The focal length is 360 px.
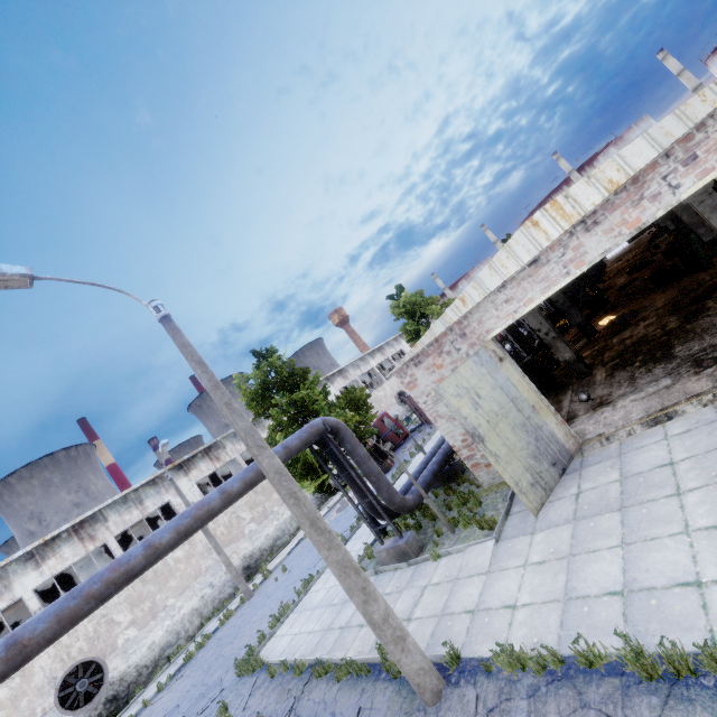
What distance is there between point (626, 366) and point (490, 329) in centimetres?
617

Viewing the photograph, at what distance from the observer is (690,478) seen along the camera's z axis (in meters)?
6.54

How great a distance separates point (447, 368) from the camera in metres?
11.5

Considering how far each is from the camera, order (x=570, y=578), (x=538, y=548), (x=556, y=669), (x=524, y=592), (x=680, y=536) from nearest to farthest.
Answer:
(x=556, y=669)
(x=680, y=536)
(x=570, y=578)
(x=524, y=592)
(x=538, y=548)

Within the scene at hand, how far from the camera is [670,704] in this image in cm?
400

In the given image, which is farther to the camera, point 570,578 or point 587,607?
point 570,578

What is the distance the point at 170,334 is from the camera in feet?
23.4

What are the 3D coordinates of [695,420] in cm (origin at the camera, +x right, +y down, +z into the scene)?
(737, 136, 784)

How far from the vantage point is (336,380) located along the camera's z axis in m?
41.5

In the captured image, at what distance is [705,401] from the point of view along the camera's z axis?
8.08m

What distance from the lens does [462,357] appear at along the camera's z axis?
11117 millimetres

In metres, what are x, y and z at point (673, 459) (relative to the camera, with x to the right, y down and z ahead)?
(6.38, 2.05, 7.25)

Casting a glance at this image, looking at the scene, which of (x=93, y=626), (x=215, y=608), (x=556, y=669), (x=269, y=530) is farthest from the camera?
(x=269, y=530)

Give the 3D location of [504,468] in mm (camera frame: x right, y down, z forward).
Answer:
(3578, 2701, 8773)

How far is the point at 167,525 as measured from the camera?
7992 mm

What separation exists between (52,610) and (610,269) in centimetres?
4613

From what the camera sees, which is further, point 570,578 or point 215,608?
point 215,608

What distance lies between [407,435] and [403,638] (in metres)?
27.3

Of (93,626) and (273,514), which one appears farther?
(273,514)

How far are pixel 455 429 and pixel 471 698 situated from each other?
7232mm

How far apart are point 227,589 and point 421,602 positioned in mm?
21063

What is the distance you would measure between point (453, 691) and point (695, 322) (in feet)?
43.4

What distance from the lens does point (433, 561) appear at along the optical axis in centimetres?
1026
